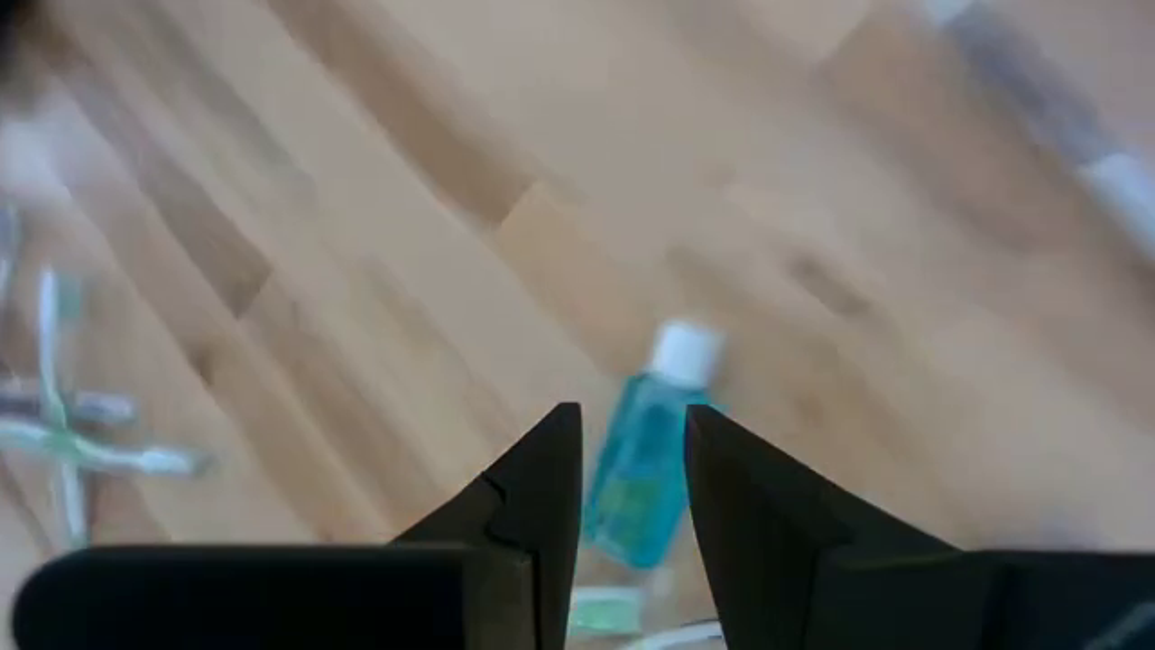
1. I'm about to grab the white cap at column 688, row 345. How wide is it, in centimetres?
2
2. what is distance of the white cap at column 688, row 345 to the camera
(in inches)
8
